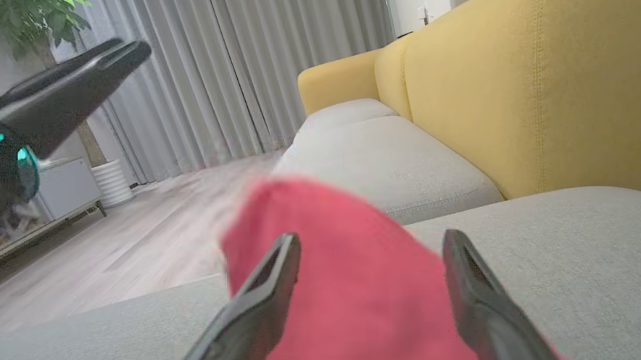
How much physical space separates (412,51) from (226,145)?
2.798 metres

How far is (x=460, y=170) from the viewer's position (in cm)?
70.4

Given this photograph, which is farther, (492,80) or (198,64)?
(198,64)

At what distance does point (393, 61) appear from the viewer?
5.743ft

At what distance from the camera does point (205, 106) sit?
3.746m

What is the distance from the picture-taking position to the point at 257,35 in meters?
3.557

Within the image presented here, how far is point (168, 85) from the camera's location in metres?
3.719

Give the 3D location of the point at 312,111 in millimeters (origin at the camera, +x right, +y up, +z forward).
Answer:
(-53, 533, 2917)

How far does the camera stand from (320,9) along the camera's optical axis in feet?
11.356

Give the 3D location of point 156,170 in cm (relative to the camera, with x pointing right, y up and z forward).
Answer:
(-167.2, 8.5, 392.7)

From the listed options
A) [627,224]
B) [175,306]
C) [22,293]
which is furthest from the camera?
[22,293]

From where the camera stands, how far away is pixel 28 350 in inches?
17.63

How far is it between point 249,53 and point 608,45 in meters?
3.441

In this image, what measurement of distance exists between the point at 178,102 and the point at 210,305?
3672 millimetres

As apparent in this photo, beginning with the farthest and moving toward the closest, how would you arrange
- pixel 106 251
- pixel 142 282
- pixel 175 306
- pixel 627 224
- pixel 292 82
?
pixel 292 82, pixel 106 251, pixel 142 282, pixel 175 306, pixel 627 224

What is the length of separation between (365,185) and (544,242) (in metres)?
0.416

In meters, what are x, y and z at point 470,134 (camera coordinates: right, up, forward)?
(0.344, 0.106, 0.799)

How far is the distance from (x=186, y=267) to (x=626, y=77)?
5.085 feet

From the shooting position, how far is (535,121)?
0.548 metres

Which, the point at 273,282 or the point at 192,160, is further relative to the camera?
the point at 192,160

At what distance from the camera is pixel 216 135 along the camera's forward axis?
3.808m

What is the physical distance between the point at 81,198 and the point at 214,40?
1.811 meters
